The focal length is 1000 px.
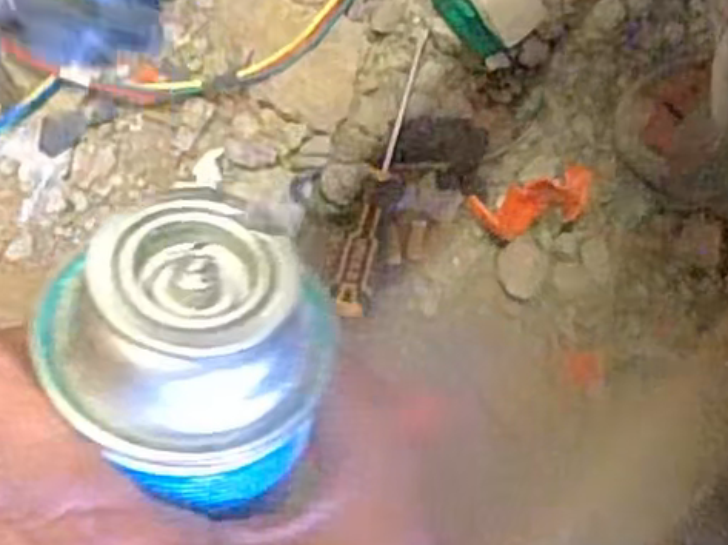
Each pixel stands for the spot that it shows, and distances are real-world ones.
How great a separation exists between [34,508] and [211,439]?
37mm

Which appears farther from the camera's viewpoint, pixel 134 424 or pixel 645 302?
pixel 645 302

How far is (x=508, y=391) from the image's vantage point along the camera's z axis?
26.55 inches

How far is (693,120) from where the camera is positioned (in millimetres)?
725

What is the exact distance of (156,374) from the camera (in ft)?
0.684

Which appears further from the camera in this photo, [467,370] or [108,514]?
[467,370]

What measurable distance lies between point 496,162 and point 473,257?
0.076 metres

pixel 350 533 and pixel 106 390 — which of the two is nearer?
pixel 106 390

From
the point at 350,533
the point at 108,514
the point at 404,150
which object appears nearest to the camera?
the point at 108,514

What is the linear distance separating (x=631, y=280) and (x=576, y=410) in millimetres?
103

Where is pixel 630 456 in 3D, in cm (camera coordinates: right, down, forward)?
(17.2, 11.9, 64.5)

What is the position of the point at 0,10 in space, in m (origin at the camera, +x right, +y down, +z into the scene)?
(-0.066, -0.048, 0.183)

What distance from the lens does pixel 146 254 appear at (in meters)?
0.213

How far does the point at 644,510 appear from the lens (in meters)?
0.624

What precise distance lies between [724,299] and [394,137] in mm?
261

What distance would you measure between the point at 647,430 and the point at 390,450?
0.553 feet

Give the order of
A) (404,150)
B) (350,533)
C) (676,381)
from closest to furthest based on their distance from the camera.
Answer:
(350,533) → (676,381) → (404,150)

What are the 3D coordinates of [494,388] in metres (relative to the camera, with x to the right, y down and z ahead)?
(0.088, 0.078, 0.675)

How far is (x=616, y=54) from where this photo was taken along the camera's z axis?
0.743 m

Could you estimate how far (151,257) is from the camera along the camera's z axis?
212 millimetres

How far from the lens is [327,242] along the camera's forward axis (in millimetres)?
713

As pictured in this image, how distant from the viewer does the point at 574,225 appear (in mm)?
713

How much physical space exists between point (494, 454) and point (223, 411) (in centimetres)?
46.5
